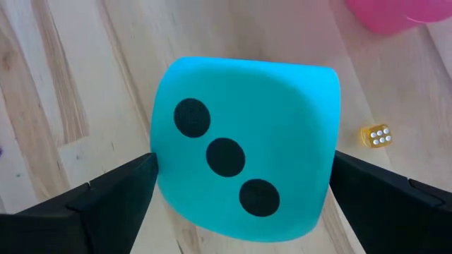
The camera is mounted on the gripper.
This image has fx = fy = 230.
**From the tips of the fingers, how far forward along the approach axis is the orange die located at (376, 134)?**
4.2 cm

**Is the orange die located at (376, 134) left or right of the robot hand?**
right

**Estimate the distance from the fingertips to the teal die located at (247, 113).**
3.0 cm

